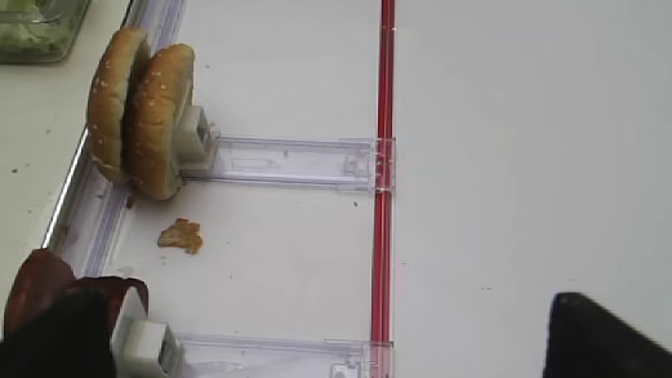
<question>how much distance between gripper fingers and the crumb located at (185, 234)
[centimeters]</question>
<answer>26.8</answer>
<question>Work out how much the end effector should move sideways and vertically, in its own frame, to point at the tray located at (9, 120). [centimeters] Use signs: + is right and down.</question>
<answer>-21.1, 5.3</answer>
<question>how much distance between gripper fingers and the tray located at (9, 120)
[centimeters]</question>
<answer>37.6</answer>
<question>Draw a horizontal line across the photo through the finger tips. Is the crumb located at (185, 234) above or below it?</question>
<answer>above</answer>
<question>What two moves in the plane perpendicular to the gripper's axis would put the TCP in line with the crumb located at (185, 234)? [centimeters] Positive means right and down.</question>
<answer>-8.4, 10.0</answer>
